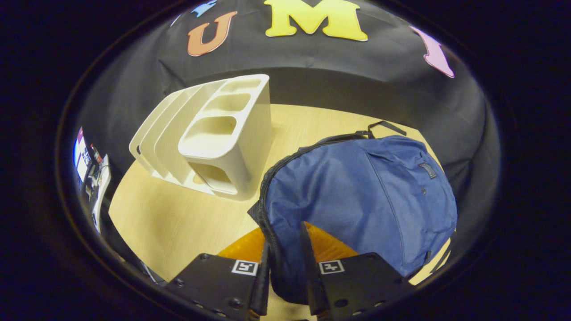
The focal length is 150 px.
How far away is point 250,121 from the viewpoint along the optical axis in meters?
0.21

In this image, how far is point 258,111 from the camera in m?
0.24

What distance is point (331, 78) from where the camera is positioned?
395mm

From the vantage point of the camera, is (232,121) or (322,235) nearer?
(322,235)

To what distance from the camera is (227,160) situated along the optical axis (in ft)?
0.58

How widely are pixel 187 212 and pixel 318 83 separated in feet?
2.04

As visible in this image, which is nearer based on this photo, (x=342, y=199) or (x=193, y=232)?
(x=342, y=199)

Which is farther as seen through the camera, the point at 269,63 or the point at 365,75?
the point at 269,63

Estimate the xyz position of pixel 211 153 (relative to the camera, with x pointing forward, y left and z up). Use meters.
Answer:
(0.169, 0.089, 0.030)

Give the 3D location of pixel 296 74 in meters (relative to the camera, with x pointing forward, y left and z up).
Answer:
(0.424, -0.052, 0.420)

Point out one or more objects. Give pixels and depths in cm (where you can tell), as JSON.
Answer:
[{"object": "white bookshelf", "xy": [223, 133], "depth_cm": 24.2}, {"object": "wooden table", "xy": [169, 223], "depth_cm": 27.1}, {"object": "blue schoolbag", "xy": [366, 191]}]

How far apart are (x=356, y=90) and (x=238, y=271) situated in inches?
23.74

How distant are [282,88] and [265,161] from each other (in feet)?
1.28

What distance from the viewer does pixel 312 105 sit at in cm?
53.9

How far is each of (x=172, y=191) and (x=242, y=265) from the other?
0.39 metres

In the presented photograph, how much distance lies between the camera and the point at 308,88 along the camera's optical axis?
467 millimetres

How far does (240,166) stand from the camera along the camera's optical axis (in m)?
0.21

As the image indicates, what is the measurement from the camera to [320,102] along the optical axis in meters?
0.51
